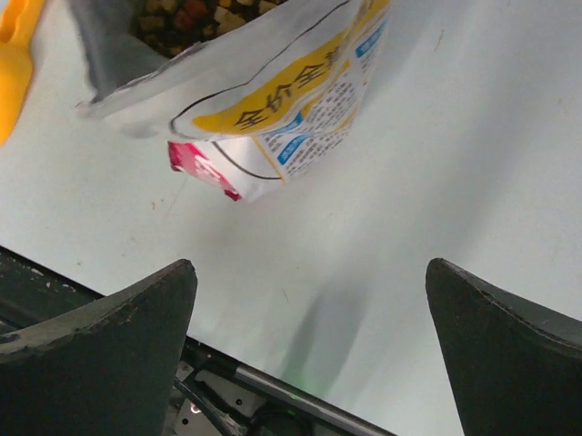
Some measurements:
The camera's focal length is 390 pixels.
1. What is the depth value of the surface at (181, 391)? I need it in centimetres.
Close to 39.3 cm.
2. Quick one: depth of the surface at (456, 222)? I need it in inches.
I'd say 15.2 in.
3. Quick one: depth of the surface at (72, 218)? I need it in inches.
Depth: 16.6 in.
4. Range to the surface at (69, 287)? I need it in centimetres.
It's 41.6 cm away.
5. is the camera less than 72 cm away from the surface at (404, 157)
yes
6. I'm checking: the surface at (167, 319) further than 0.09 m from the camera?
yes
